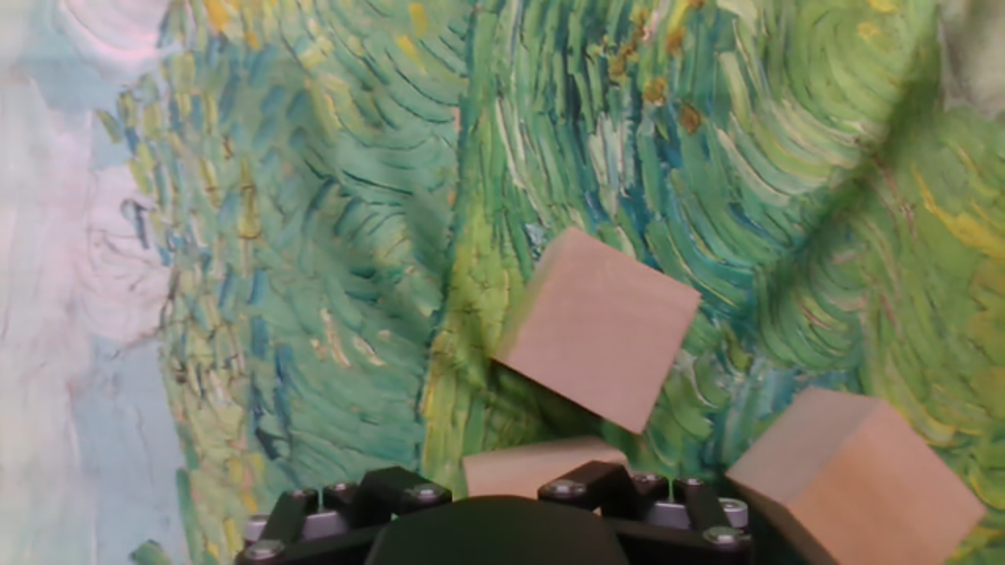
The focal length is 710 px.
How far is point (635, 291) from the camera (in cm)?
27.0
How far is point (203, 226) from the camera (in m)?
0.312
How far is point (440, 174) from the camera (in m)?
0.323
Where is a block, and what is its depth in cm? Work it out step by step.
Pixel: (602, 319)
Edge pixels: (565, 396), (633, 261)
Size in the image = √((633 - 565)² + (396 - 261)²) = 151 px
Actual size ≈ 5.7 cm
Distance from the camera = focal length × actual size / size in the image = 710 × 5.7 / 151 = 26.8 cm
